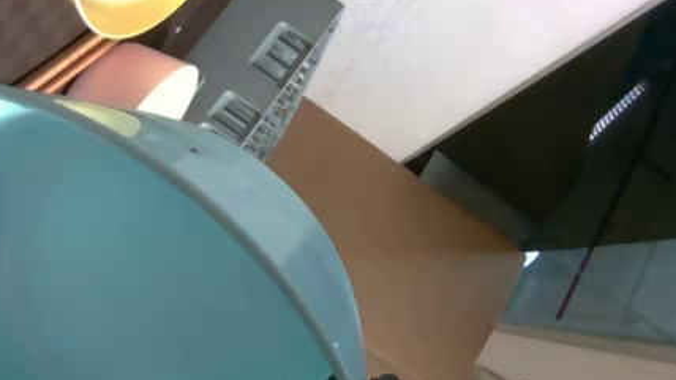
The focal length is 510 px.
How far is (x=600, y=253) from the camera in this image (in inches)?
109.34

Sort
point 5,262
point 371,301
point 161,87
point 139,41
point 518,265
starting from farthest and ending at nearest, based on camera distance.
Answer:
point 518,265, point 371,301, point 139,41, point 161,87, point 5,262

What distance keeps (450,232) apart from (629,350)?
66.45 inches

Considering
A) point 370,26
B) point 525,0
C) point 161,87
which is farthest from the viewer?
point 370,26

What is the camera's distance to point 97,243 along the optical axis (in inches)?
5.28

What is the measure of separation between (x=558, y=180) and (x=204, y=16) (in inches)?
41.55

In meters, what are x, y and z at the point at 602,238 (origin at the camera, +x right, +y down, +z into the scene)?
(1.467, 0.272, 2.767)

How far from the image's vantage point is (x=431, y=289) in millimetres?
1215

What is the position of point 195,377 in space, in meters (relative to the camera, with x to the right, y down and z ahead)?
(-0.040, 0.053, 0.144)

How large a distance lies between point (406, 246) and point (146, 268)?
1.11 meters

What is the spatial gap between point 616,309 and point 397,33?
7.622 feet

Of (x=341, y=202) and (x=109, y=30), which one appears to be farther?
(x=341, y=202)

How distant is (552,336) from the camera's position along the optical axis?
2.85m

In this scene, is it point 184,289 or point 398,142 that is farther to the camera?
point 398,142

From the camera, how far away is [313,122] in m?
1.21

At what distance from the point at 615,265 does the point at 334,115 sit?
2.13m

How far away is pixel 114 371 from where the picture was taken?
142 mm

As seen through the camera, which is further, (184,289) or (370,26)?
(370,26)

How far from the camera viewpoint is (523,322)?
3.15 meters

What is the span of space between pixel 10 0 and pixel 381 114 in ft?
2.92

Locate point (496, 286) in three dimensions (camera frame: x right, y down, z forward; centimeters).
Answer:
(40.1, 24.3, 126.7)

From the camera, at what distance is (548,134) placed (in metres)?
1.16

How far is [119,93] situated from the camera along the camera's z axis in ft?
1.11
